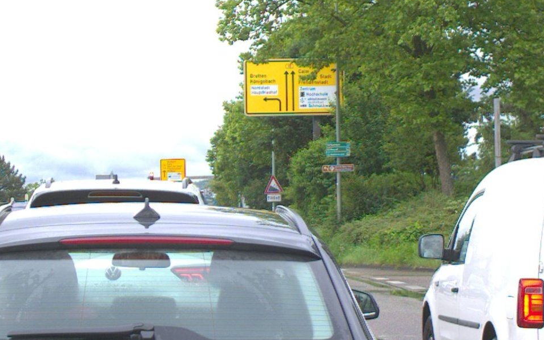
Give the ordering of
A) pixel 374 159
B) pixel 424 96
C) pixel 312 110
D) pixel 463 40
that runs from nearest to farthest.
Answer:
pixel 463 40, pixel 424 96, pixel 374 159, pixel 312 110

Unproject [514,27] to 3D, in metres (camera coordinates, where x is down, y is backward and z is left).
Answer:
(-3.90, -54.46, -6.66)

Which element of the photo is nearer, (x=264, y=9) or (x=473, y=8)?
(x=473, y=8)

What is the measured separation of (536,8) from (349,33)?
5.23m

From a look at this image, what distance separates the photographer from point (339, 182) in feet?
217

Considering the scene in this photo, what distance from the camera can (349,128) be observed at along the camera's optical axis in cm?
6557

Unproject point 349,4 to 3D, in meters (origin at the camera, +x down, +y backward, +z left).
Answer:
(-4.97, -59.34, -2.34)

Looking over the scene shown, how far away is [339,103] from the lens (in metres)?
70.6

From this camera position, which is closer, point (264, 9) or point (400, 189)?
point (264, 9)

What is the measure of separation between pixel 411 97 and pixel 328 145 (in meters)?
6.79

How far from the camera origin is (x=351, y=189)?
65683 millimetres

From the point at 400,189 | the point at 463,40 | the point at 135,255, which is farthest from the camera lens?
the point at 400,189

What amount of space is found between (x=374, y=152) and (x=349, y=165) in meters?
4.00

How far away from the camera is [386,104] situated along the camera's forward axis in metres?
65.6

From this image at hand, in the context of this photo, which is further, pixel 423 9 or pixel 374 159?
pixel 374 159

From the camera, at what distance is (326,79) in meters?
70.6

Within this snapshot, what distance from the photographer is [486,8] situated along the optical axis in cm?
5414

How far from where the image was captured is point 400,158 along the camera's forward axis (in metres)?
65.0

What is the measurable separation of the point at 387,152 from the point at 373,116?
4.26 feet

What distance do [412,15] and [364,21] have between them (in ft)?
8.76

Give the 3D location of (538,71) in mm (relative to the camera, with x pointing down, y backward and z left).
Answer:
(-2703, -54321, -7302)

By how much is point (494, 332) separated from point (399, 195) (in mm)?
47703

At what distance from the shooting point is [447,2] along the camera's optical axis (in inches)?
2042
